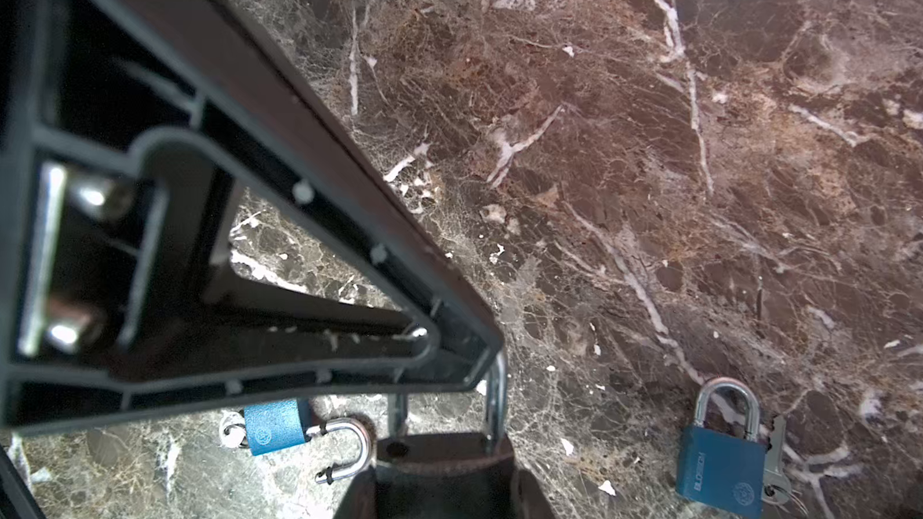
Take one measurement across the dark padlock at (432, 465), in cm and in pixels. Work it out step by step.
True span ≈ 3.1 cm
Opposite edges: (375, 468), (514, 463)
Span in pixels = √((514 - 375)² + (468 - 463)²) = 139 px
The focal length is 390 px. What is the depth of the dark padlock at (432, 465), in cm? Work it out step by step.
Distance from the camera = focal length × true span / span in pixels = 390 × 3.1 / 139 = 8.7 cm
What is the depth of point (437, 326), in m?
0.073
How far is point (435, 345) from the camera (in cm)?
7.4
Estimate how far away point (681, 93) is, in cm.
25.5
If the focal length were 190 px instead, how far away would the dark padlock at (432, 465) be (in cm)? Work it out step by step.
Distance from the camera = focal length × true span / span in pixels = 190 × 3.1 / 139 = 4.2 cm
